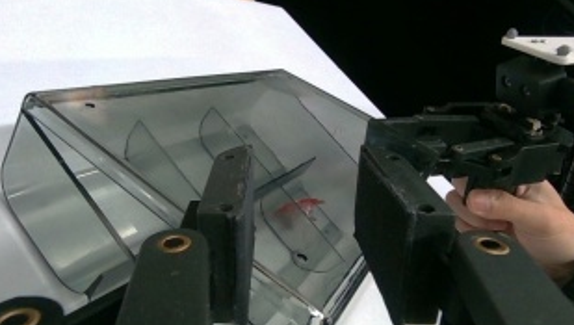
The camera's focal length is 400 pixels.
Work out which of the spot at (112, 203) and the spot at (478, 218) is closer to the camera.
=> The spot at (112, 203)
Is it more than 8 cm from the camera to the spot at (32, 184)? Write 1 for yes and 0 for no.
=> 1
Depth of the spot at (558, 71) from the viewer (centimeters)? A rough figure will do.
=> 27 cm
